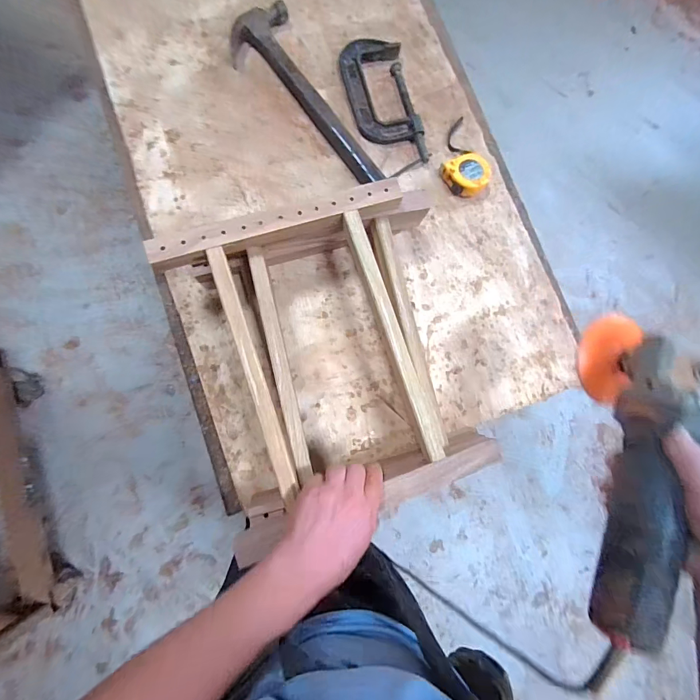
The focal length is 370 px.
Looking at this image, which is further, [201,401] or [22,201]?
[22,201]

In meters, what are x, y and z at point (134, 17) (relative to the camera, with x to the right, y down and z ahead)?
(-0.348, -0.538, 0.602)

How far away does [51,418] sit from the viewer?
3.782 feet

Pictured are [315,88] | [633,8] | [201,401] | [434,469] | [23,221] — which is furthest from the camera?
[633,8]

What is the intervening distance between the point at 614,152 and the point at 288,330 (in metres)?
1.639

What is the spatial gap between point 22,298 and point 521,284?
1442mm

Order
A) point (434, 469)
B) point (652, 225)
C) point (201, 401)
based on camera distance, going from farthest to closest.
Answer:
1. point (652, 225)
2. point (201, 401)
3. point (434, 469)

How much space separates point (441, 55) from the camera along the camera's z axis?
66.5 cm

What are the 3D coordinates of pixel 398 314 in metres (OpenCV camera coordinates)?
(0.065, -0.047, 0.501)

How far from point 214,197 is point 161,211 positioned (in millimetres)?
81

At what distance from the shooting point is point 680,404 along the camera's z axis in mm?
308

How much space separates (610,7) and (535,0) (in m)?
0.337

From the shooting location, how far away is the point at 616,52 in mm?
1588

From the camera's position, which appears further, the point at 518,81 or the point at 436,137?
the point at 518,81

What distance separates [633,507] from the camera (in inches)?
12.80

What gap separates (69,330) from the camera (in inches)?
46.64

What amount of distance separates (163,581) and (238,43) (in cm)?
137.0

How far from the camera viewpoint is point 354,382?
0.567 metres

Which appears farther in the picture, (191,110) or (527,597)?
(527,597)

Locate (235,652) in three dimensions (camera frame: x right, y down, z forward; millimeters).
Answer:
(-91, 242, 298)

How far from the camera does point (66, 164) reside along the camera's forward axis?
1189mm

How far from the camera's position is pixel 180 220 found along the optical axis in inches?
22.18

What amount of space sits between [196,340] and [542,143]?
5.532 feet
